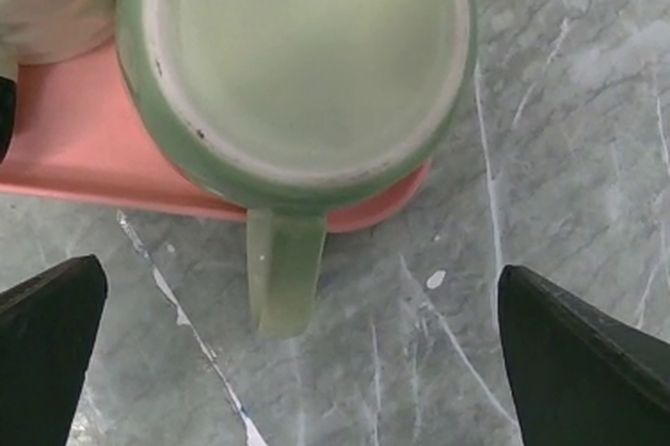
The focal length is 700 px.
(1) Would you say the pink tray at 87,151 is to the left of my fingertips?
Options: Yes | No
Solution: Yes
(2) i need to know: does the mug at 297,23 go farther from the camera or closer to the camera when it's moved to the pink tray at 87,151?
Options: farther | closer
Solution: farther
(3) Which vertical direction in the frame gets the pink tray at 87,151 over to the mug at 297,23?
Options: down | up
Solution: up
